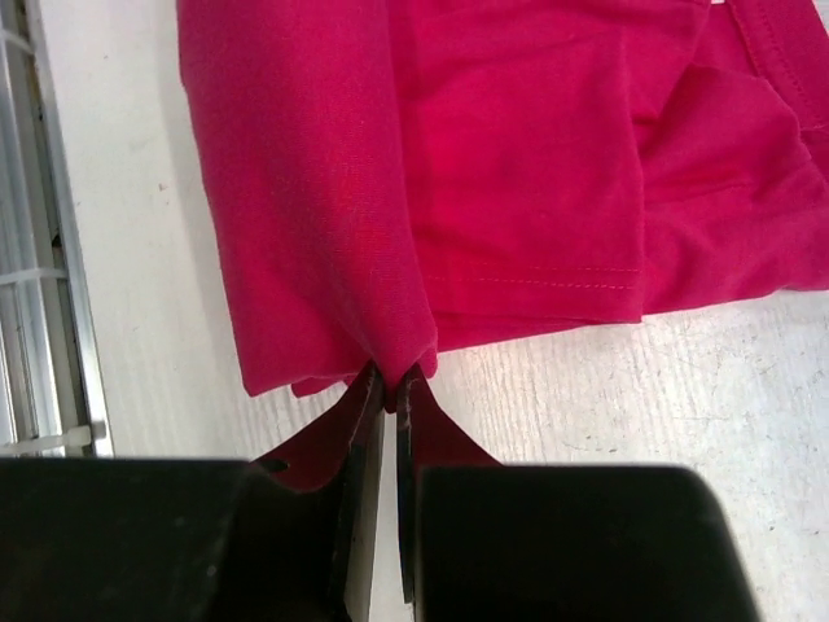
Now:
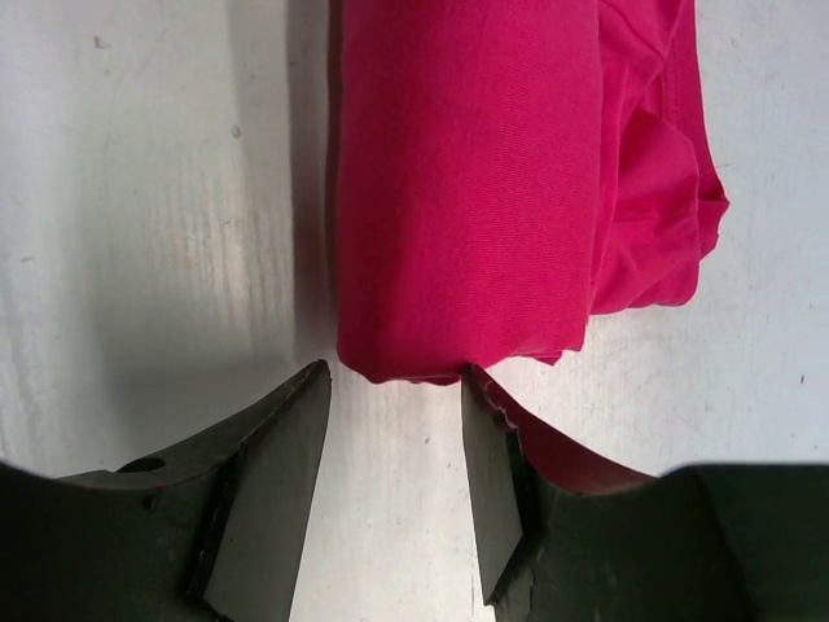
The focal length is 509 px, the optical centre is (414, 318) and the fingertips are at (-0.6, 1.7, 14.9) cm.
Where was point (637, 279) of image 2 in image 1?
[718, 259]
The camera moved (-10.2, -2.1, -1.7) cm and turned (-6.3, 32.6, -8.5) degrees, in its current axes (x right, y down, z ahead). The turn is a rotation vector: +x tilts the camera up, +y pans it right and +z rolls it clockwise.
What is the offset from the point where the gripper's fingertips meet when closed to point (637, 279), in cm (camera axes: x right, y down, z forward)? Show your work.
In image 1: (718, 259)
Lens distortion: small
With the camera's turn undone = (718, 259) rotated by (6.3, -32.6, 8.5) degrees = (409, 233)
Shift in x = 409 - 637 = -228 px
Pixels from centre = 409 - 414 = -5 px
Depth = (focal length * move right - pixels from centre * move ahead) / shift = (509 * (-10.2) - (-5) * (-1.7)) / (-228) = (-5191.8 - 8.5) / (-228) = -5200.3 / (-228) = 22.8 cm
Right of the camera = (x - centre x) * depth / focal length = (637 - 414) * 22.8 / 509 = 10.0 cm
Down from the camera = (y - centre y) * depth / focal length = (279 - 318) * 22.8 / 509 = -1.7 cm
Offset = (right, down, depth) - fingertips = (10.0, -1.7, 22.8) - (-0.6, 1.7, 14.9) = (10.6, -3.4, 7.9) cm
Between the fingers? no
